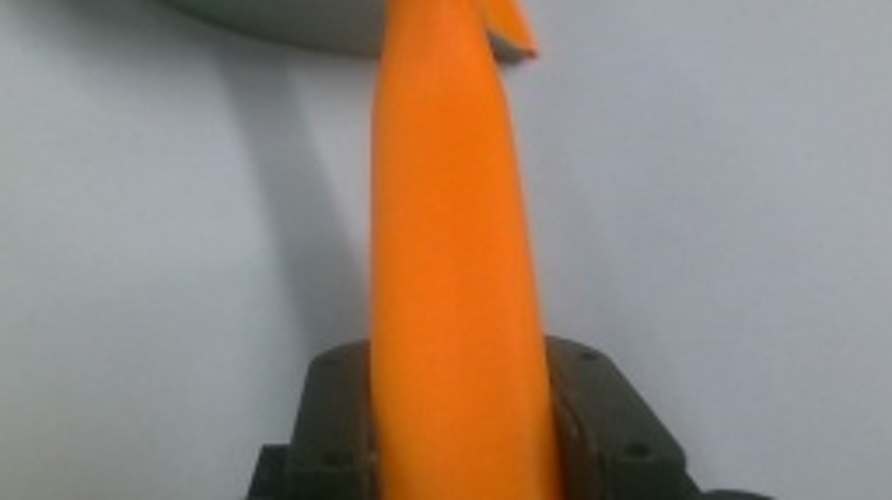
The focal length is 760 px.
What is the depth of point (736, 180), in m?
0.21
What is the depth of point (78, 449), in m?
0.15
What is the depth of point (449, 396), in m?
0.09
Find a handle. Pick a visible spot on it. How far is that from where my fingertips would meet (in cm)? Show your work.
Where the fingertips would meet: pixel (443, 403), depth ≈ 11.2 cm
Handle: pixel (459, 375), depth ≈ 8.8 cm
Forward = object depth - fingertip depth = 8.8 - 11.2 = -2.4 cm
Right of the fingertips ≈ 0.0 cm
Down from the fingertips ≈ -0.5 cm
Straight-line distance = √(forward² + right² + down²) = √((-2.4)² + 0.0² + (-0.5)²) = 2.5 cm
